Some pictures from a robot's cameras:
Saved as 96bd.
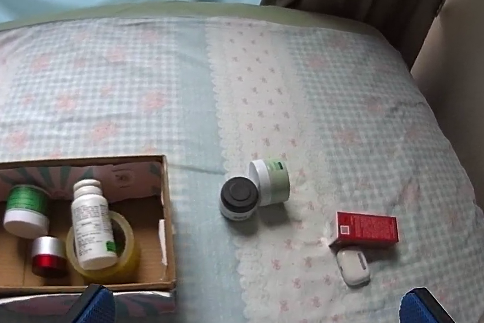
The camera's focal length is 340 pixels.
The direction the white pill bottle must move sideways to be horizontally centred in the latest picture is right.
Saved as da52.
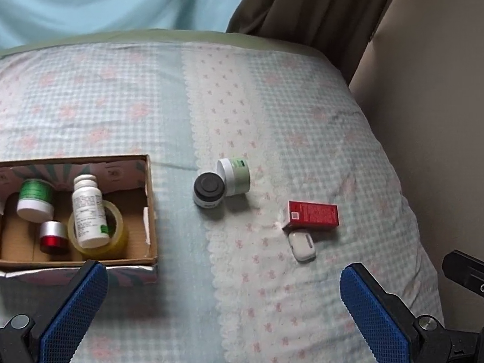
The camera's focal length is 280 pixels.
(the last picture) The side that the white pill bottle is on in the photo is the left.
